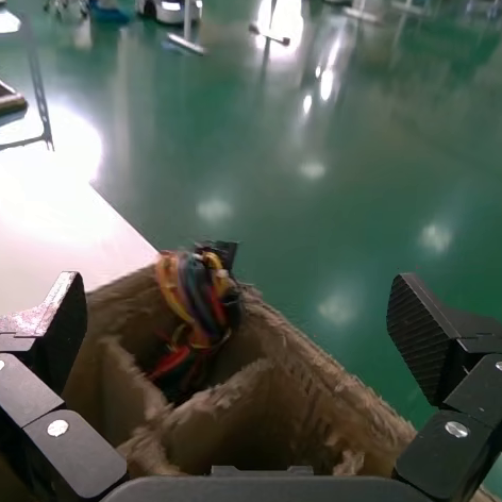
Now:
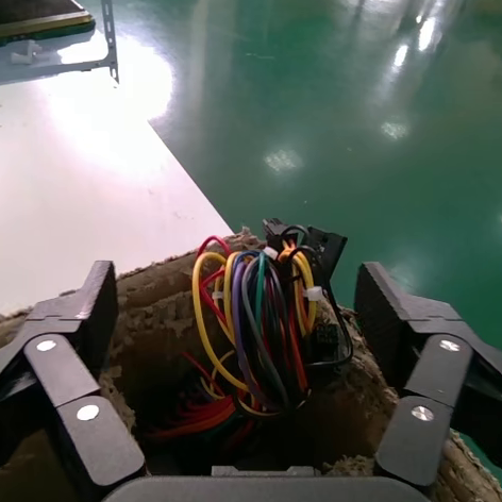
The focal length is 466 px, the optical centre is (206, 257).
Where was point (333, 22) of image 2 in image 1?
[241, 83]
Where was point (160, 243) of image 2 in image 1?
hidden
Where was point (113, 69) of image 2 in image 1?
[48, 142]
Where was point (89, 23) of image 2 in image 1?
[23, 104]
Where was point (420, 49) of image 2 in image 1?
[323, 98]
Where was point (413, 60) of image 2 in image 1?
[318, 107]
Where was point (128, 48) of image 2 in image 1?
[58, 120]
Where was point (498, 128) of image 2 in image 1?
[395, 159]
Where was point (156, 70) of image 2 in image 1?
[88, 138]
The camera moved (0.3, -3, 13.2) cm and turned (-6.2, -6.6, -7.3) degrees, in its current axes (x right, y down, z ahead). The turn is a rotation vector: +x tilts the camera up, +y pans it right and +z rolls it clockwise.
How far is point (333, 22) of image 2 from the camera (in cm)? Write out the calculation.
Match in image 1: (241, 83)
Lens distortion: small
With the camera's turn undone = (241, 83) rotated by (6.2, 6.6, 7.3) degrees = (326, 29)
Disparity in x = 326 - 333 = -7 px, too small to triangulate
Depth by eye: about 274.4 cm
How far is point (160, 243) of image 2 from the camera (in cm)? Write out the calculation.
Match in image 1: hidden, so can't triangulate
Depth by eye: about 59.1 cm
